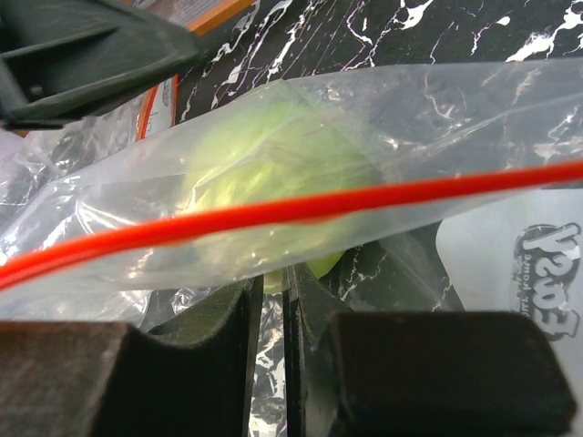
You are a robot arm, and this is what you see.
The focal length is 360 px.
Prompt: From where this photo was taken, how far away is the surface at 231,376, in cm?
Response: 8.8 cm

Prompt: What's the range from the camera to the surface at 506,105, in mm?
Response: 179 mm

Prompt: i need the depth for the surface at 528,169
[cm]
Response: 16.4 cm

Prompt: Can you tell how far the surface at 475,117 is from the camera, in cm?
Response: 18.6 cm

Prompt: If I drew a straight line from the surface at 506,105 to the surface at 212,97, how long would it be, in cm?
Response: 23.9 cm

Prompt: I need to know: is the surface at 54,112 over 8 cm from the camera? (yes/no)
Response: yes

